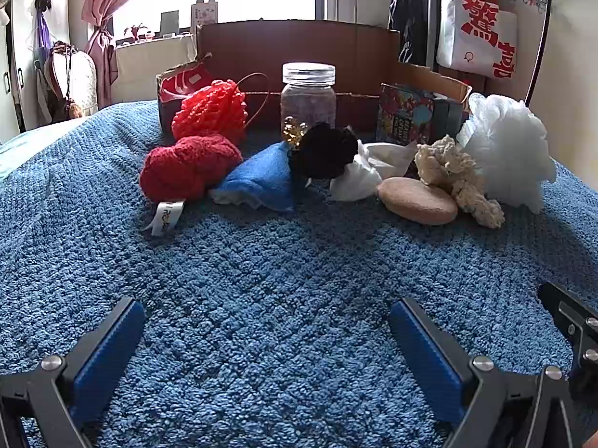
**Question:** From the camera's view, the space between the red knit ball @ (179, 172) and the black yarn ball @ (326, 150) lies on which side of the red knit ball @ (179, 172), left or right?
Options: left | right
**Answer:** right

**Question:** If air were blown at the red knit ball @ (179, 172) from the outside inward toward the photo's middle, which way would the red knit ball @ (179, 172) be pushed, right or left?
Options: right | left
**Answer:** right

